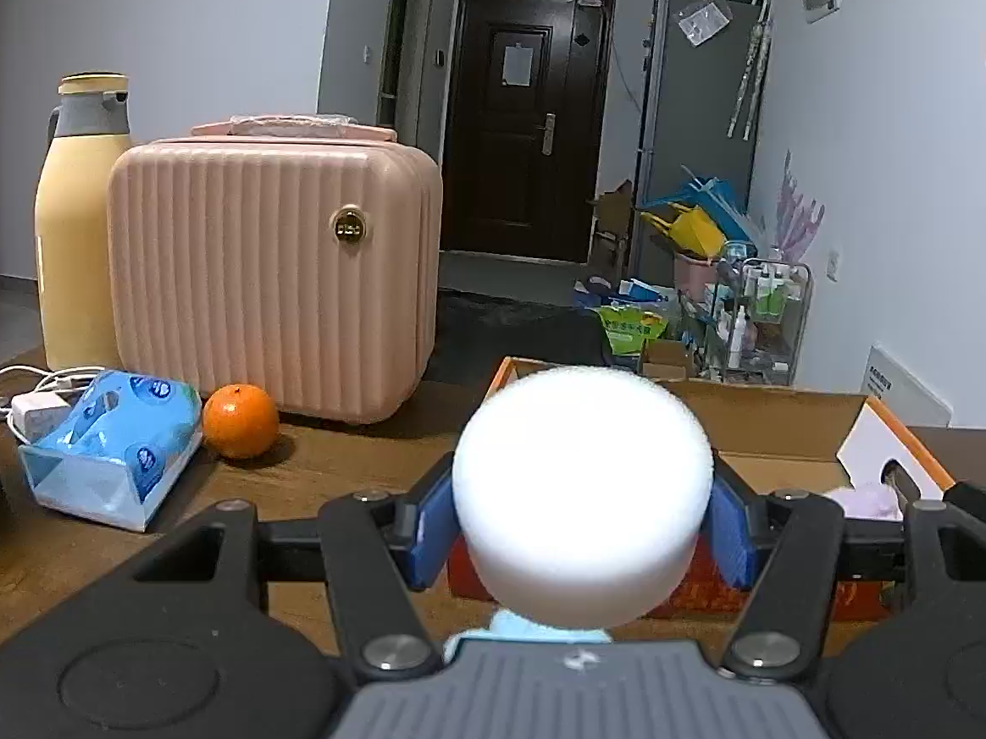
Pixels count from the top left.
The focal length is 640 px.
If the orange located at (240, 421) were pushed sideways until it fit snugly against the white foam sponge, which way would it travel in the photo, right or left?
A. left B. right
-> B
One person says the pale yellow bottle located at (90, 142) is left of the white foam sponge in the camera view; another says right. Which word did the correct person use: left or right?
A. right B. left
-> B
If an ultrasonic sensor beside the lens pinged both, which echo would return first: the orange located at (240, 421) or the white foam sponge?
A. the orange B. the white foam sponge
-> B
If the wrist camera rolled 180 degrees about its lens axis, on which side of the pale yellow bottle located at (90, 142) would the orange located at (240, 421) appear, left or right?
A. right B. left
-> B
Suppose the light blue soft tissue pack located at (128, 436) gets flicked horizontally so it crosses the whole picture before leaving. Does it go left or right?
A. right B. left
-> A
Treating the image as a 2D array with row 0 at the bottom, is the light blue soft tissue pack in a higher-numbered row than the pale yellow bottle located at (90, 142)?
A. yes B. no
-> B
